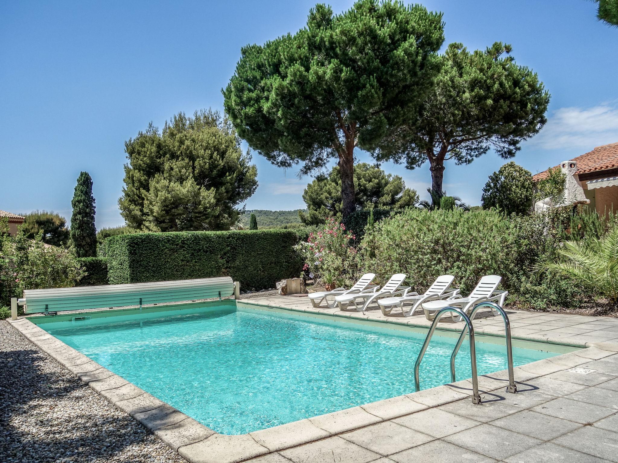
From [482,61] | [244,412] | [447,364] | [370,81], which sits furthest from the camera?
[482,61]

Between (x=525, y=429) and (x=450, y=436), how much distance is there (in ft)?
1.90

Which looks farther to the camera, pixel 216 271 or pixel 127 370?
pixel 216 271

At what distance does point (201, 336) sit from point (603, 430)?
7937mm

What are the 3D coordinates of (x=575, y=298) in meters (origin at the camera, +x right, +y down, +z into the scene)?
(5.60, 1.41, 9.12)

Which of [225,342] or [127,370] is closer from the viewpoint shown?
[127,370]

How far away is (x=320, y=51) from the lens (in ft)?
53.0

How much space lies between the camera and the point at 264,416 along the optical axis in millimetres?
4824

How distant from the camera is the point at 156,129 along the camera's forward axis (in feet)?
92.4

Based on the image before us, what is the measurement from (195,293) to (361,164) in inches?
1143

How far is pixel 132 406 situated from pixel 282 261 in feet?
42.7

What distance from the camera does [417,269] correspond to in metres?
11.2

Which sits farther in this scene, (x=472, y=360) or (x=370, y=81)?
(x=370, y=81)

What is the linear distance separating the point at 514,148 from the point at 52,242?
2969 cm

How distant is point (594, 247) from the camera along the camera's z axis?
888 cm

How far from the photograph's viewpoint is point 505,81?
20703 mm

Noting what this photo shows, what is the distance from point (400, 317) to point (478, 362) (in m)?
2.78

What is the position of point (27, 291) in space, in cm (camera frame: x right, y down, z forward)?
(-700, 150, 1078)

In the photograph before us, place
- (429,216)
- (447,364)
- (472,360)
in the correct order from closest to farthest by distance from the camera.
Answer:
(472,360)
(447,364)
(429,216)

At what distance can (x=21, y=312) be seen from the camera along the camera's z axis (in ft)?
38.0

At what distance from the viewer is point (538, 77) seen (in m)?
21.5

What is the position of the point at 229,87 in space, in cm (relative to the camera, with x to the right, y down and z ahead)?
(-348, -633, 1900)

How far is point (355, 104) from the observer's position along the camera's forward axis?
1534cm
